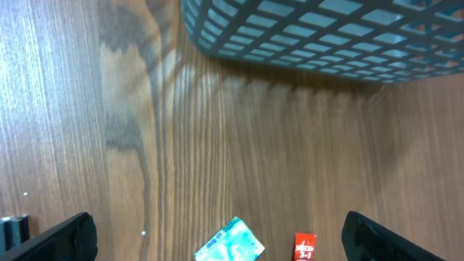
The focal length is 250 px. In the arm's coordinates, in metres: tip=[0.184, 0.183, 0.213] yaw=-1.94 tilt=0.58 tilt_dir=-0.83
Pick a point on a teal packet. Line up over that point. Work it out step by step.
Teal packet: pixel (233, 249)
Where the gripper would land: (167, 174)
Offset right in the image: about 0.080 m
Offset up in the image: about -0.091 m
Image right, in the arm's axes = (cos(yaw), sin(yaw)) = (cos(-1.94), sin(-1.94)) = (-0.361, -0.933)
Image up, in the arm's axes = (-sin(yaw), cos(yaw)) = (0.933, -0.361)
Move = offset right * image right + offset up * image up = 0.080 * (-0.361, -0.933) + (-0.091) * (0.933, -0.361) = (-0.114, -0.042) m
New position = tip + move = (0.184, 0.183) + (-0.114, -0.042) = (0.070, 0.141) m
Distance to move = sqrt((-0.114)^2 + (-0.042)^2) = 0.121 m
Lined up before moving (within 0.02 m)? 0.121 >= 0.02, so no
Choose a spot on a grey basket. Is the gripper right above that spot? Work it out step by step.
Grey basket: pixel (390, 41)
Where the gripper would land: (167, 174)
Offset right in the image: about 0.169 m
Offset up in the image: about 0.124 m
Image right, in the arm's axes = (cos(yaw), sin(yaw)) = (cos(-1.94), sin(-1.94)) = (-0.361, -0.933)
Image up, in the arm's axes = (-sin(yaw), cos(yaw)) = (0.933, -0.361)
Move = offset right * image right + offset up * image up = 0.169 * (-0.361, -0.933) + 0.124 * (0.933, -0.361) = (0.055, -0.202) m
New position = tip + move = (0.184, 0.183) + (0.055, -0.202) = (0.239, -0.019) m
Distance to move = sqrt(0.055^2 + (-0.202)^2) = 0.209 m
Lined up (within 0.02 m)? 0.209 >= 0.02, so no
